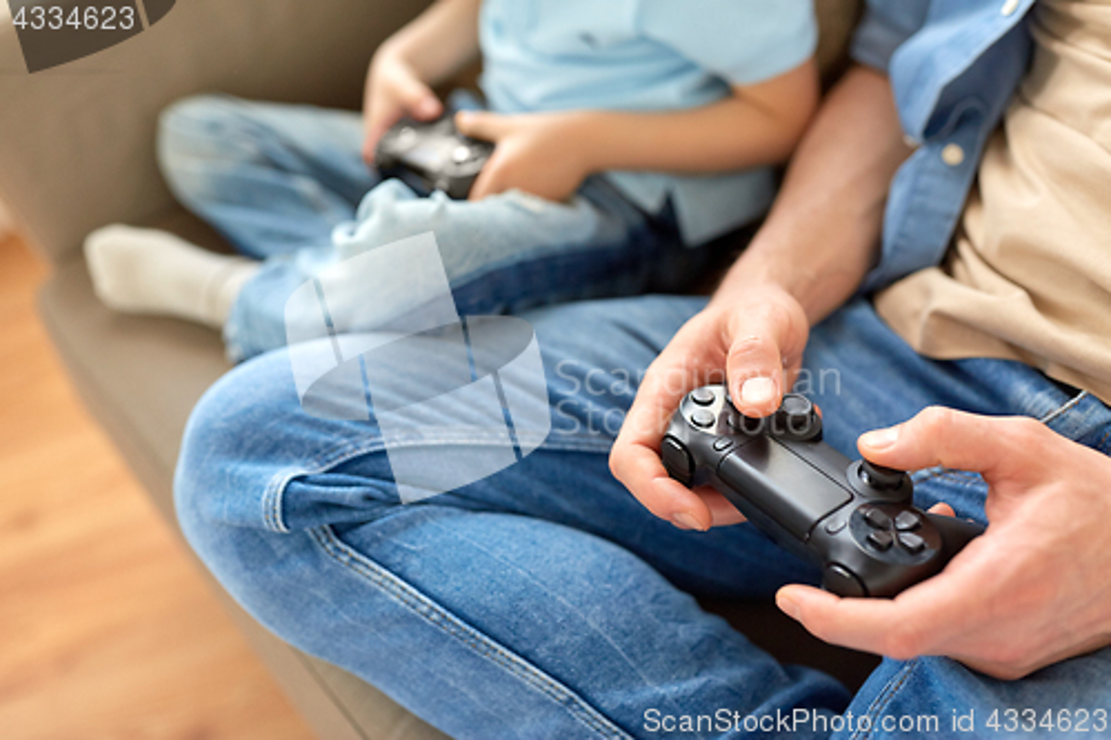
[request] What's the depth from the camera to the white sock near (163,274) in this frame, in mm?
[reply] Approximately 821 mm.
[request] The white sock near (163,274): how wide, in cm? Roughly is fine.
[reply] Roughly 6 cm.
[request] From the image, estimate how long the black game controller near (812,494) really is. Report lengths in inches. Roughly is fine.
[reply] around 6 in
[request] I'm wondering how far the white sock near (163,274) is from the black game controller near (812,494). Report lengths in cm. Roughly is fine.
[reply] My estimate is 54 cm.
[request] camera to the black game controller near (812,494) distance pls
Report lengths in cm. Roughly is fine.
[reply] Estimated at 52 cm.
